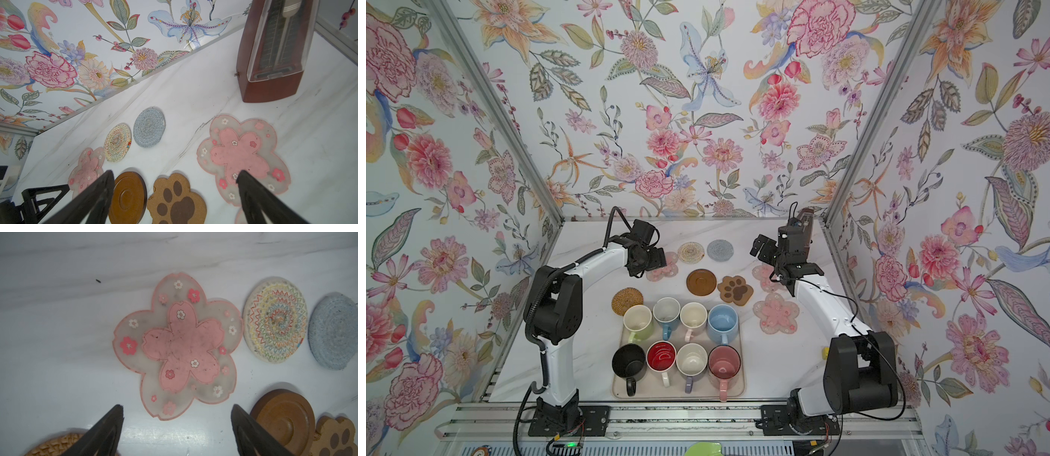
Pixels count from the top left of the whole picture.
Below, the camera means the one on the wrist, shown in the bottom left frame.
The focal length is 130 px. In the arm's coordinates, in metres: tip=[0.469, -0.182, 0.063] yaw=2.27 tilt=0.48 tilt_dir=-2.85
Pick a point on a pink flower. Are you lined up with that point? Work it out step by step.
Pink flower: pixel (180, 346)
Spot straight below the gripper: (166, 386)
Error right in the picture ≈ 0.016 m
Error up in the picture ≈ 0.044 m
Picture right, in the arm's axes = (cos(yaw), sin(yaw)) = (cos(2.27), sin(2.27)) = (-0.644, 0.765)
Picture up, in the arm's axes = (-sin(yaw), cos(yaw)) = (-0.765, -0.644)
Move = error right × picture right + error up × picture up = 0.016 × (-0.644, 0.765) + 0.044 × (-0.765, -0.644) = (-0.044, -0.016) m
New position = tip + move = (0.469, -0.182) + (-0.044, -0.016) = (0.425, -0.198) m
Length of the move = √((-0.044)² + (-0.016)²) = 0.047 m
Lined up (within 0.02 m)? 0.047 ≥ 0.02, so no
